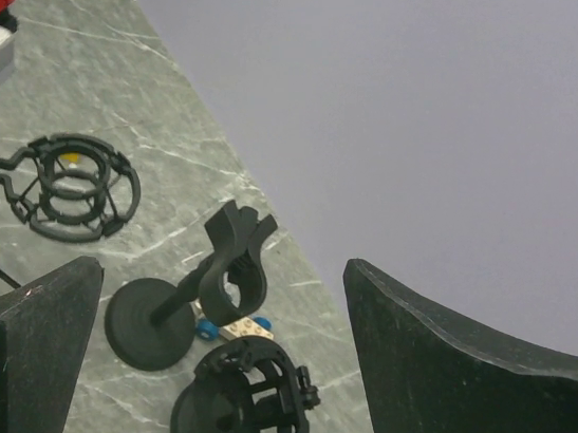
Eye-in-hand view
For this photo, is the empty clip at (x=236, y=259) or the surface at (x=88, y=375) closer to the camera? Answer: the empty clip at (x=236, y=259)
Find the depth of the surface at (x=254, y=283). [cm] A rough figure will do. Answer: 37 cm
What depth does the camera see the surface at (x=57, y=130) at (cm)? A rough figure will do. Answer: 59 cm
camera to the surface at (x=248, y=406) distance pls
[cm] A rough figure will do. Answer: 39 cm
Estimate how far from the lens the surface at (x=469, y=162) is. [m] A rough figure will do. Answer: 0.56 m
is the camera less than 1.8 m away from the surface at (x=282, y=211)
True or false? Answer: true
